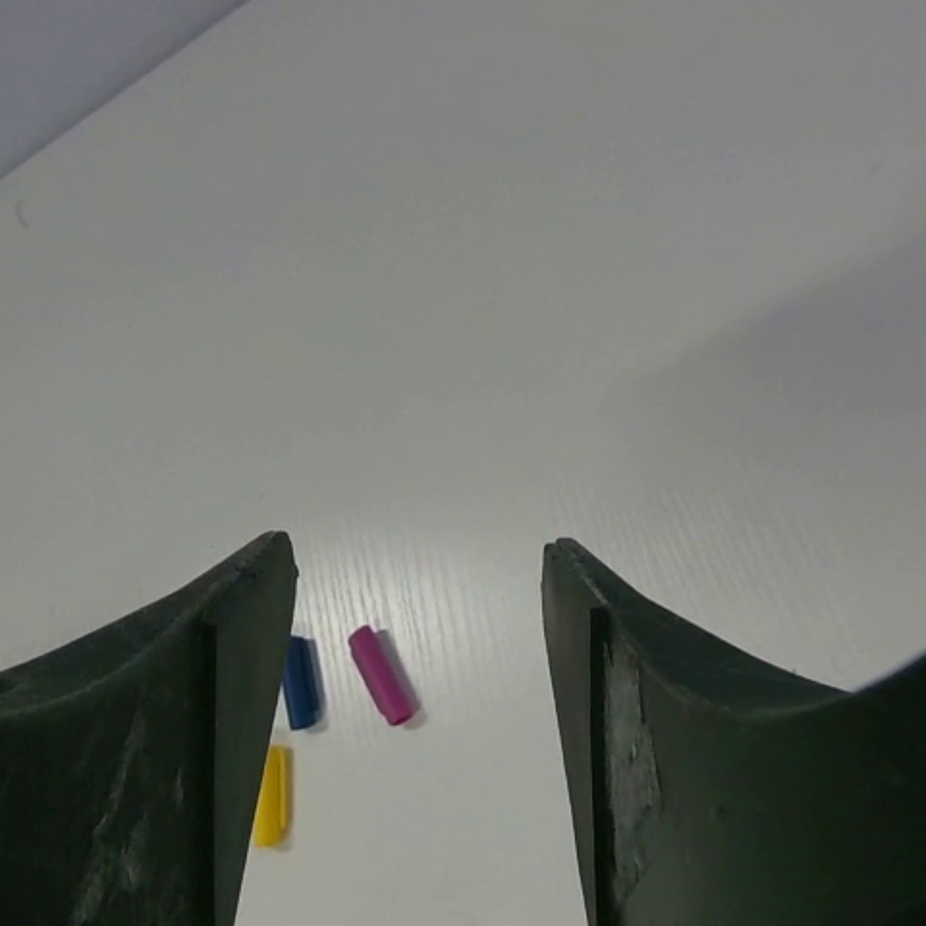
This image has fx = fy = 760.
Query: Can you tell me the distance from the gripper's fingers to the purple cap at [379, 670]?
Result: approx 17.8 cm
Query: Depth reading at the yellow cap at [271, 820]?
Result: Looks like 31.7 cm.
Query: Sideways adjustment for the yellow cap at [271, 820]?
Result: Looks like 7.1 cm to the left.
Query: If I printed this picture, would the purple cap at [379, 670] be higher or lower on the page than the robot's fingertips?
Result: In the picture, the purple cap at [379, 670] appears lower than the robot's fingertips.
